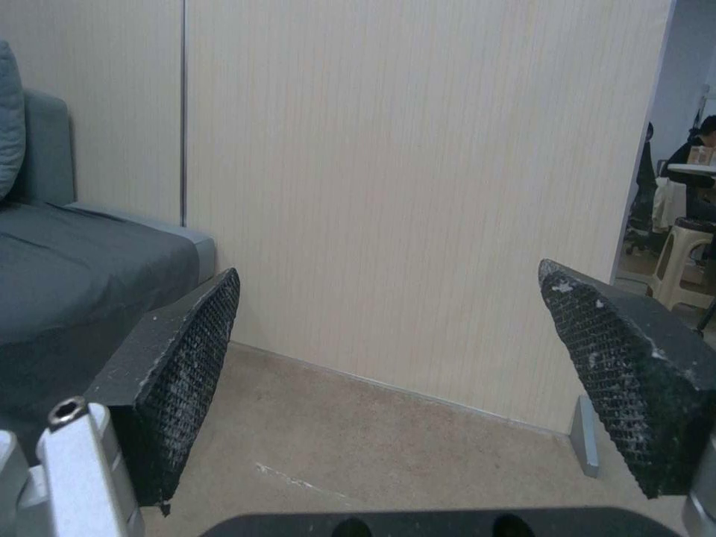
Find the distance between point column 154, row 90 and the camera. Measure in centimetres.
around 110.8 centimetres
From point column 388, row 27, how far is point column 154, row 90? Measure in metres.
around 0.725 metres
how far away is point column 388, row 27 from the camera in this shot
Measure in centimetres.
around 93.9 centimetres
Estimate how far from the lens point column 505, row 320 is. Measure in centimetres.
around 102.5 centimetres
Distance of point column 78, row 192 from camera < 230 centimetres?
yes
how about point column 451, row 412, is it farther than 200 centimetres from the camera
no
